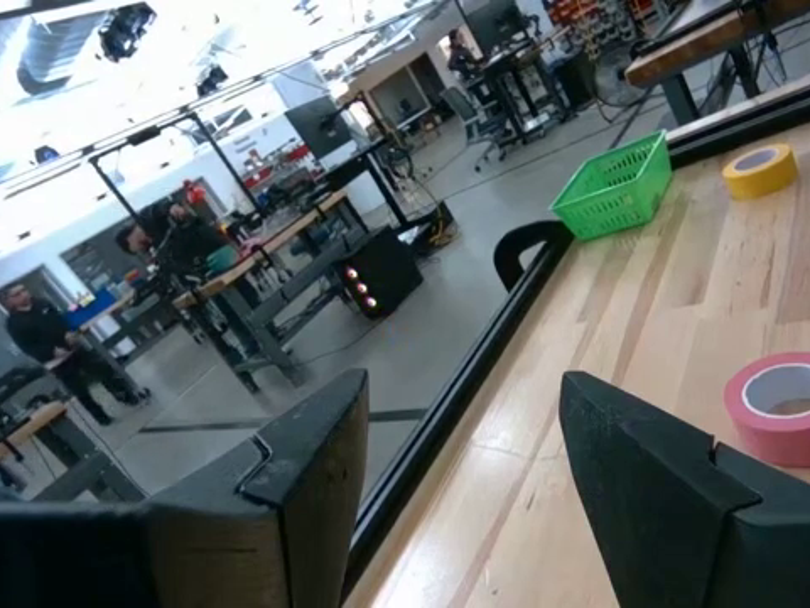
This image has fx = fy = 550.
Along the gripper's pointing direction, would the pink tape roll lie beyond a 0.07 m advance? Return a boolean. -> true
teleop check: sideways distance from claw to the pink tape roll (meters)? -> 0.192 right
